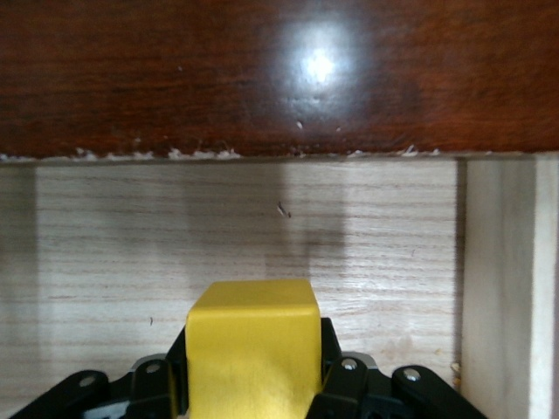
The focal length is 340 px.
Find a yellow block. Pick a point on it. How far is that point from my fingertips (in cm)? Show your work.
Where the fingertips would meet: at (259, 333), depth ~ 16.4 cm
Yellow block: at (253, 331), depth ~ 12.6 cm
Ahead = object depth - fingertip depth = 12.6 - 16.4 = -3.8 cm
Right of the fingertips ~ 0.0 cm
Down from the fingertips ~ -1.5 cm
Distance = sqrt(ahead**2 + right**2 + down**2) = sqrt((-3.8)**2 + 0.0**2 + (-1.5)**2) = 4.1 cm
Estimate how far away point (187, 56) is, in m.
0.104
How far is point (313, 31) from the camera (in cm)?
10.4
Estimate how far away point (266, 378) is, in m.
0.126
